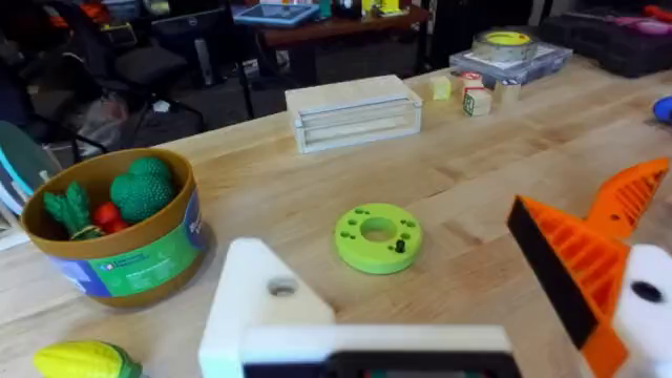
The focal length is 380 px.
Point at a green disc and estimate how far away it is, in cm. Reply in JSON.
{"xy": [379, 231], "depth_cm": 41.0}
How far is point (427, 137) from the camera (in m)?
0.568
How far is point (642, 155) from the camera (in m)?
0.496
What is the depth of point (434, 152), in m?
0.533
